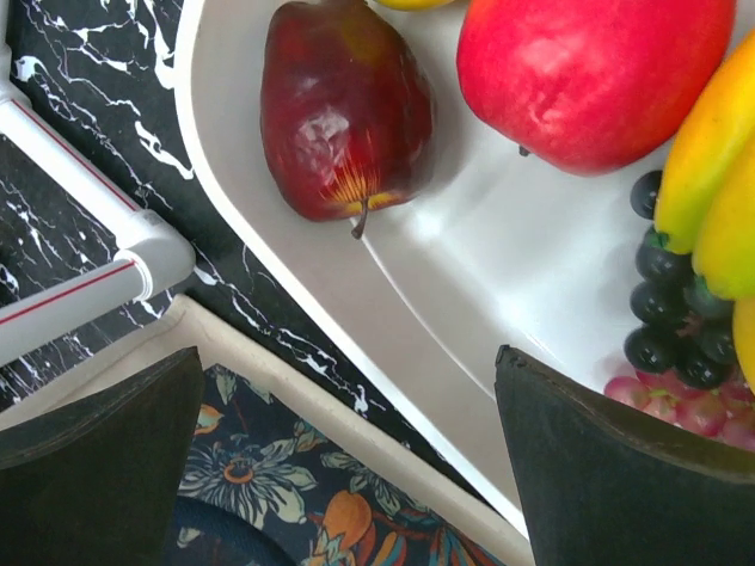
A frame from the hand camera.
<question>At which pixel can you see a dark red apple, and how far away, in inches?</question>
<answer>(347, 114), 7 inches</answer>
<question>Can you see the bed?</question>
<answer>no</answer>
